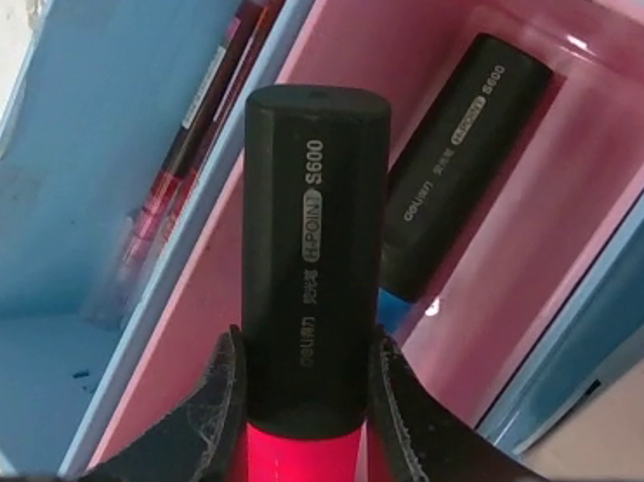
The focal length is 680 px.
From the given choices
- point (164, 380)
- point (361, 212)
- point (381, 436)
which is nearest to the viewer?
point (381, 436)

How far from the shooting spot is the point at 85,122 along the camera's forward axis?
0.685 feet

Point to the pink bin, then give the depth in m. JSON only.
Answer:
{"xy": [589, 151], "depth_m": 0.179}

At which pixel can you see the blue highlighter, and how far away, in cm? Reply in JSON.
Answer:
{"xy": [467, 160], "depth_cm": 18.1}

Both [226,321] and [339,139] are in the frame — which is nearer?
[339,139]

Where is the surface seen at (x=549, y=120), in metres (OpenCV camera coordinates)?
(0.062, -0.033, 0.184)

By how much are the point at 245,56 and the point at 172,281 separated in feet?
0.297

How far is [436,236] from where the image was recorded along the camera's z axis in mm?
187

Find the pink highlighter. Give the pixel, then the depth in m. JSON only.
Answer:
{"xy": [315, 238], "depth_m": 0.119}

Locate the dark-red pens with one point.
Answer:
(212, 132)

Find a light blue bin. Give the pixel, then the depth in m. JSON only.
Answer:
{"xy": [155, 30], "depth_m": 0.207}

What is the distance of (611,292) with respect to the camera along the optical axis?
0.178 metres

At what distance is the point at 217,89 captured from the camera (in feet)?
0.742

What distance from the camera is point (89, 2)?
0.185m

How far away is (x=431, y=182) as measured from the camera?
18.5 centimetres

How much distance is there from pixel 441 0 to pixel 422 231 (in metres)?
0.060

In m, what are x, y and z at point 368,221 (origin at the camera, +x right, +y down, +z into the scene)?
(0.008, -0.003, 0.120)

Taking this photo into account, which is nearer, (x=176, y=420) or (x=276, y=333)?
(x=176, y=420)

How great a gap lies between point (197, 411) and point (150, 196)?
0.156 metres

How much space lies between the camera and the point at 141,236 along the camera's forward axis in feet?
0.807

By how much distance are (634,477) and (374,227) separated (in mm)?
81

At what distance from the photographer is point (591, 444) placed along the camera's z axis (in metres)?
0.147
